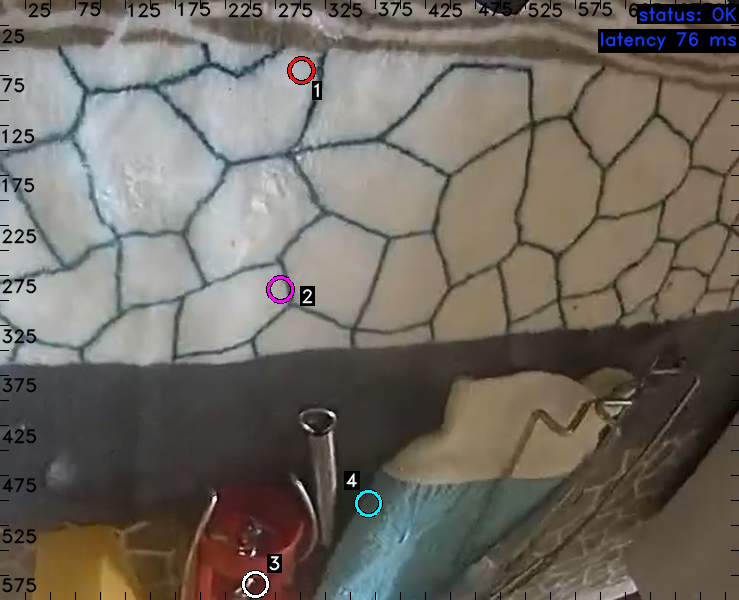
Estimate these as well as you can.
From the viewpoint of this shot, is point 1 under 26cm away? yep
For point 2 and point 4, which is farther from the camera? point 4
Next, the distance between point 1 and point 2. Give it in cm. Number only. 6.2
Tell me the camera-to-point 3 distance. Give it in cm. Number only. 25.8
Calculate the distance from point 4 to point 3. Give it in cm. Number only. 5.8
